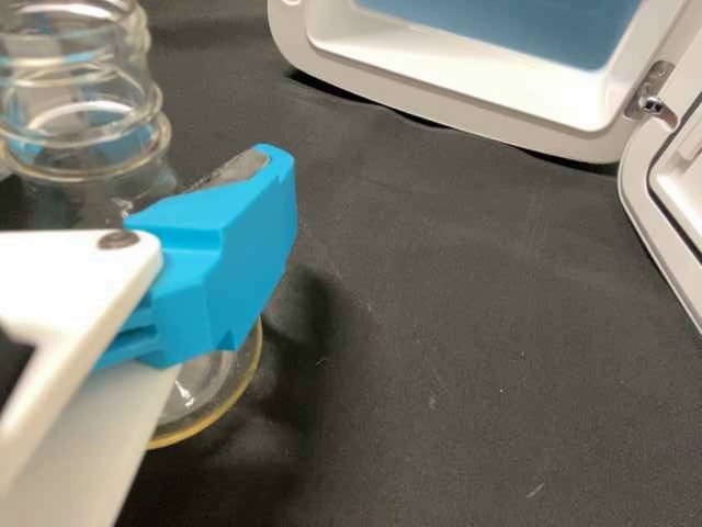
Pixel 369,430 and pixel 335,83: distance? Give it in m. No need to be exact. 0.25 meters.
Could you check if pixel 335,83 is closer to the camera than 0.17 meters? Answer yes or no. No.
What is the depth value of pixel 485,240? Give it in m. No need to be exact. 0.26 meters.
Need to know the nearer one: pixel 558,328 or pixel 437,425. Pixel 437,425.
